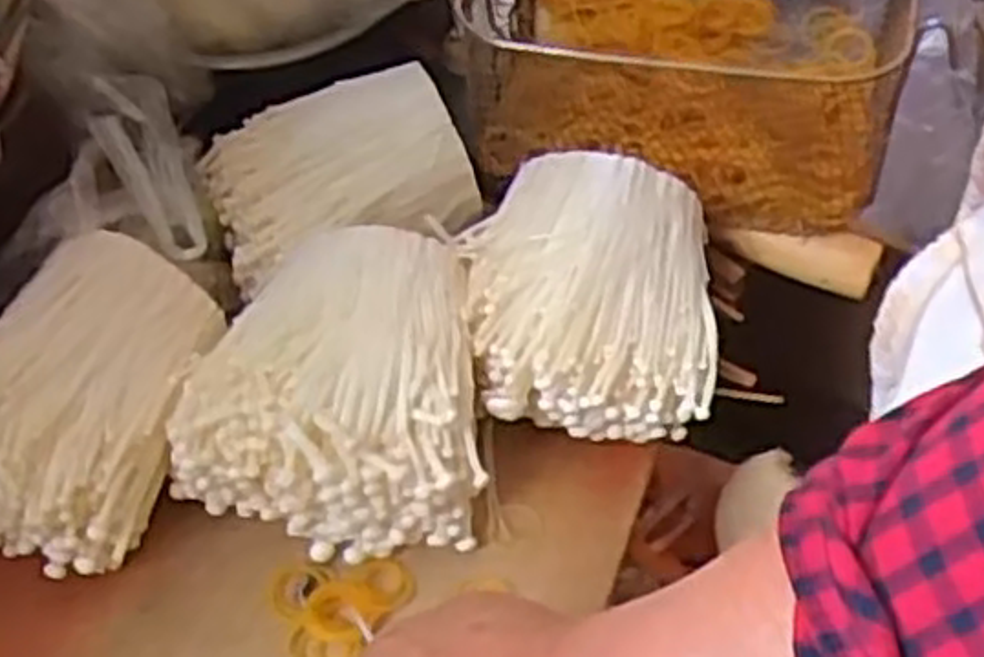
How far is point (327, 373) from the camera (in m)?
0.46
